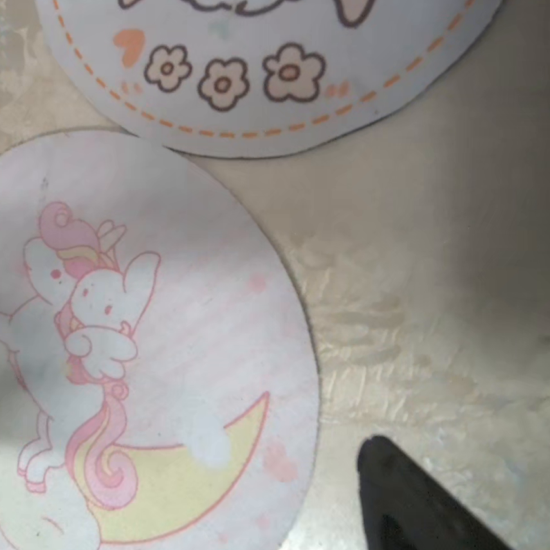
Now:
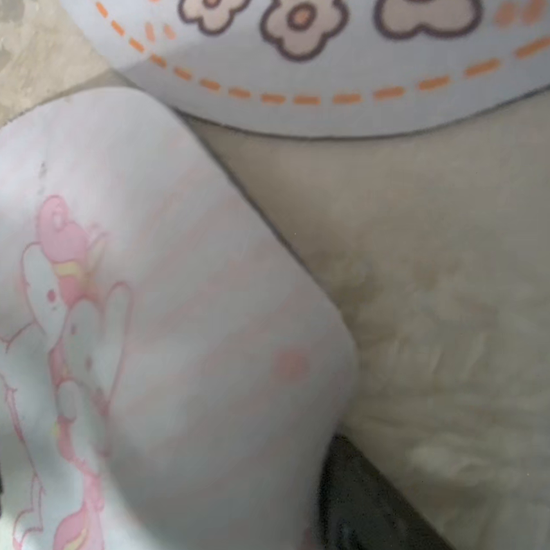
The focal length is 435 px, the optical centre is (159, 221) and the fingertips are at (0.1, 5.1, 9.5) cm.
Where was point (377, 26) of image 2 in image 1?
[265, 93]
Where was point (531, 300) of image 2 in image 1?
[350, 249]
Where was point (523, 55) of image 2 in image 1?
[340, 113]
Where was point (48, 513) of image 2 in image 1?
[58, 433]
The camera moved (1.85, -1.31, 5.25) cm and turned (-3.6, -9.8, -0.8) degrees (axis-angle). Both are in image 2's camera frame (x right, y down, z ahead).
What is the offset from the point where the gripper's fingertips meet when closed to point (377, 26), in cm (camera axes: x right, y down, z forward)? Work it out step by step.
Same point in image 1: (265, 93)
Lens distortion: small
Corrected for the turn = (265, 93) rotated by (3.6, 9.8, 0.8) degrees = (354, 56)
Disparity in y = 56 − 26 = 30 px
Pixels from centre = 56 − 221 = -165 px
Depth = (focal length × move down − pixels from centre × move ahead) ÷ disparity = (435 × (-1.31) − (-165) × 5.25) ÷ 30 = (-569.85 − (-866.25)) ÷ 30 = 296.4 ÷ 30 = 9.9 cm
Right of the camera ≈ 5.0 cm
Down from the camera ≈ -4.1 cm
Offset = (right, down, depth) − fingertips = (5.0, -4.1, 9.9) − (0.1, 5.1, 9.5) = (4.9, -9.2, 0.4) cm
Between the fingers? no
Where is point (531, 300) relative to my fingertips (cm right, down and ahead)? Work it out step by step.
Same point in image 1: (350, 249)
Lens distortion: small
Corrected for the turn = (350, 249) rotated by (3.6, 9.8, 0.8) degrees = (446, 226)
Disparity in x = 446 − 531 = -85 px
Pixels from centre = 446 − 159 = 287 px
Depth = (focal length × move right − pixels from centre × move ahead) ÷ disparity = (435 × 1.85 − 287 × 5.25) ÷ (-85) = (804.75 − 1506.75) ÷ (-85) = -702 ÷ (-85) = 8.3 cm
Right of the camera = (x − centre x) × depth ÷ focal length = (531 − 159) × 8.3 ÷ 435 = 7.1 cm
Down from the camera = (y − centre y) × depth ÷ focal length = (300 − 221) × 8.3 ÷ 435 = 1.5 cm
Offset = (right, down, depth) − fingertips = (7.1, 1.5, 8.3) − (0.1, 5.1, 9.5) = (7.0, -3.6, -1.2) cm
Between the fingers? no
